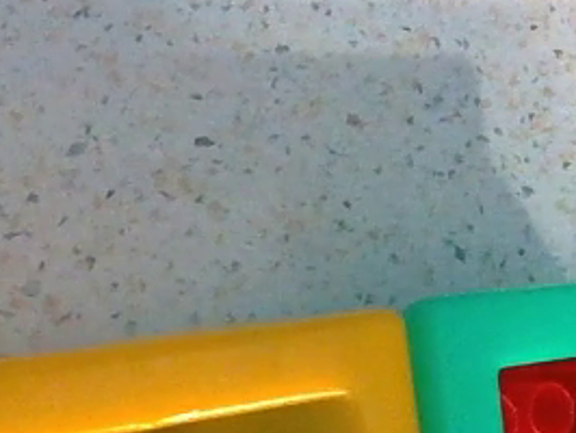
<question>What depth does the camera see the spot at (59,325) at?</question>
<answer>about 16.6 cm</answer>
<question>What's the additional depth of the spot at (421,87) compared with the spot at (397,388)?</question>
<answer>about 11.2 cm</answer>
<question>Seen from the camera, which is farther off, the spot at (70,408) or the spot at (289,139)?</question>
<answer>the spot at (289,139)</answer>
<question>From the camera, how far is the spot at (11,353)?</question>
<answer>about 16.0 cm</answer>
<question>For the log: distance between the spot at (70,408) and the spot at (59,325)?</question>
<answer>about 8.2 cm</answer>
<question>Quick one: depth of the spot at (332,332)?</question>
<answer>about 10.6 cm</answer>
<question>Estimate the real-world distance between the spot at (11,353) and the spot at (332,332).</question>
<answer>about 8.2 cm</answer>
